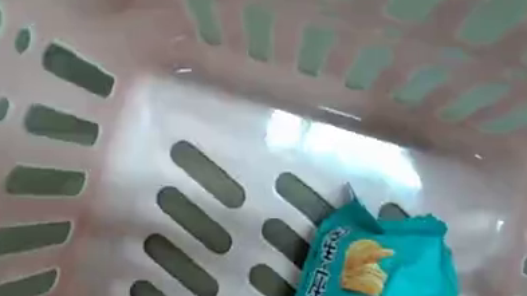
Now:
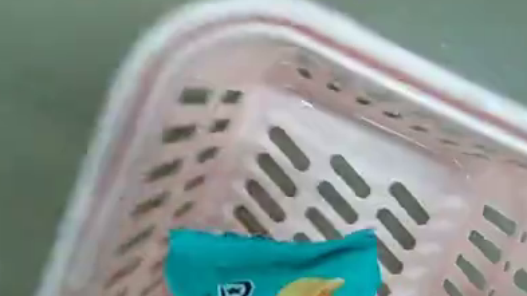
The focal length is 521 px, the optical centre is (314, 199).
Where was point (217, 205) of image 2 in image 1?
[103, 286]
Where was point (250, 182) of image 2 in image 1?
[151, 240]
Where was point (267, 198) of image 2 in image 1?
[185, 264]
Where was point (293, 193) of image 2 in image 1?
[226, 247]
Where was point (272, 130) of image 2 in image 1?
[177, 148]
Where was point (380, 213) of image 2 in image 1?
hidden
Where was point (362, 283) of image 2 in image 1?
moved
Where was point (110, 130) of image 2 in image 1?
out of view
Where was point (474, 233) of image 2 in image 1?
out of view
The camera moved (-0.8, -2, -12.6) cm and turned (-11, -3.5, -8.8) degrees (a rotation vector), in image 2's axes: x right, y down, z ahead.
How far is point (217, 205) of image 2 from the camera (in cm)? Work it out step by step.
Match in image 1: (103, 286)
Lens distortion: small
Corrected for the turn = (103, 286) rotated by (11, 3.5, 8.8) degrees = (138, 155)
Disparity in x = 138 - 217 = -79 px
Pixels from centre = 138 - 314 = -176 px
Depth = (focal length × move right - pixels from centre × move ahead) / disparity = (521 × (-0.8) - (-176) × (-12.6)) / (-79) = (-416.8 - 2217.6) / (-79) = -2634.4 / (-79) = 33.3 cm
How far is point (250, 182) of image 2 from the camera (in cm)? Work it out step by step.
Match in image 1: (151, 240)
Lens distortion: small
Corrected for the turn = (151, 240) rotated by (11, 3.5, 8.8) degrees = (188, 117)
Disparity in y = 117 - 182 = -65 px
Pixels from centre = 117 - 199 = -82 px
Depth = (focal length × move down - pixels from centre × move ahead) / disparity = (521 × (-2) - (-82) × (-12.6)) / (-65) = (-1042 - 1033.2) / (-65) = -2075.2 / (-65) = 31.9 cm
